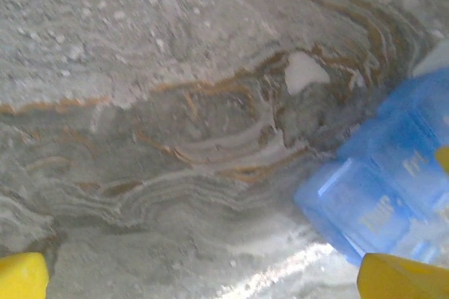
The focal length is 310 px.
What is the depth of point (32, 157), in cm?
11.8
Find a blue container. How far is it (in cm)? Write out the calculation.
Location: (361, 215)
Edge pixels: (340, 251), (396, 191)
Span in pixels = sqrt((396 - 340)**2 + (251 - 191)**2) = 82 px
Real span ~ 3.3 cm
Distance from the camera = focal length * real span / span in pixels = 310 * 3.3 / 82 = 12.5 cm
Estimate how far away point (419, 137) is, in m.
0.125
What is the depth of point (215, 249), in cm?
13.2
